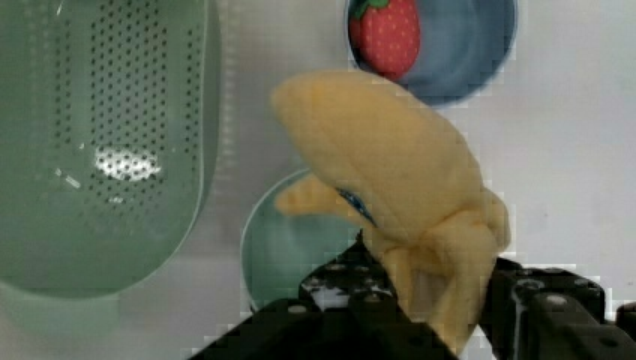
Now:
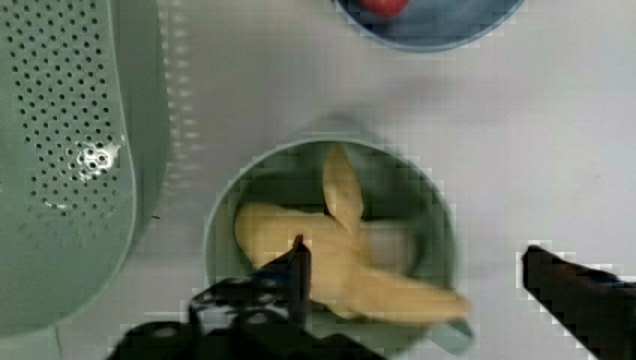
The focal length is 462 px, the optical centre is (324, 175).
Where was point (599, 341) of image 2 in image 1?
on the gripper
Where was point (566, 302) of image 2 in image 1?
on the gripper
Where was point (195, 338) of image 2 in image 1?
on the gripper
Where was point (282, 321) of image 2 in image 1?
on the gripper
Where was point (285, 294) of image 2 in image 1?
on the gripper
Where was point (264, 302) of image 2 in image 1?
on the gripper
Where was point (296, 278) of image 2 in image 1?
on the gripper
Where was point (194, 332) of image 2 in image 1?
on the gripper
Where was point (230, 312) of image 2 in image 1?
on the gripper
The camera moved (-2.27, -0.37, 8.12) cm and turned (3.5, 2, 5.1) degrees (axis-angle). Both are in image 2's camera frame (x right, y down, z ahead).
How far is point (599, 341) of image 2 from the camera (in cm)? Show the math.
Same point in image 1: it moves with the camera, so can't triangulate
Depth by eye ≈ 13.1 cm
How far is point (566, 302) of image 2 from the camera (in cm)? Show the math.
Same point in image 1: it moves with the camera, so can't triangulate
Depth by eye ≈ 14.1 cm
